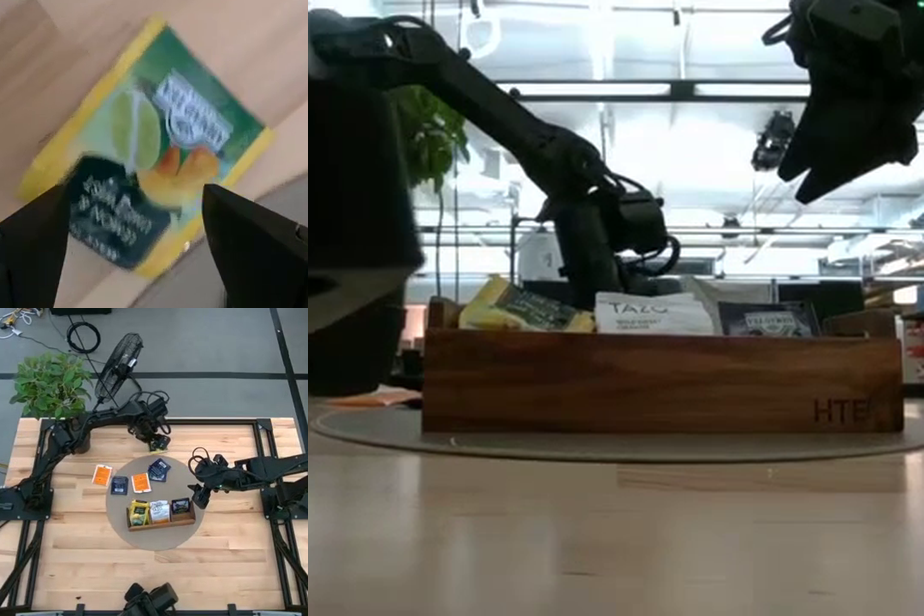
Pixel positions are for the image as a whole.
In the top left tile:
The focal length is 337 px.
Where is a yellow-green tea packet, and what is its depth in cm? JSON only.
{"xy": [146, 150], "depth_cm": 11.7}
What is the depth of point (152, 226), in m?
0.123
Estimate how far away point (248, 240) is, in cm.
7.7
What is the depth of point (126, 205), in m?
0.119
